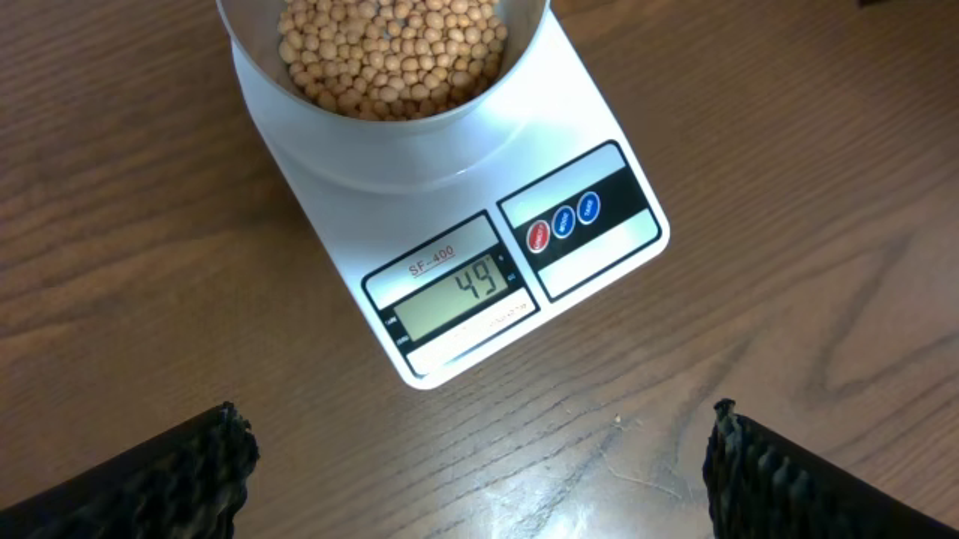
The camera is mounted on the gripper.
[request] Give the lateral move that would center the gripper on the scale at (495, 234). (Unit: mm) Format: JSON Count right as positive.
[reply] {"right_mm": 6}
